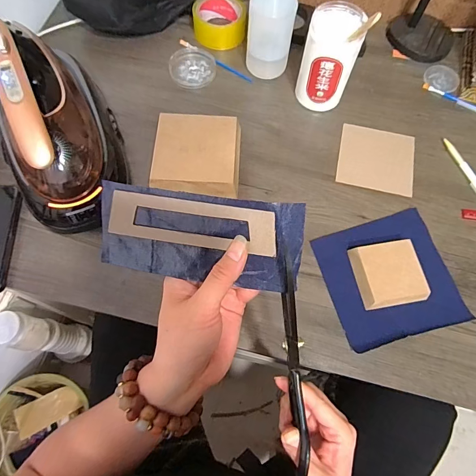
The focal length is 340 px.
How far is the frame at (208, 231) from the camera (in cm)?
27.6
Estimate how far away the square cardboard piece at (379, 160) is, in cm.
58.0
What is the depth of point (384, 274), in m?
0.479
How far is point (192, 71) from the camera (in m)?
0.626
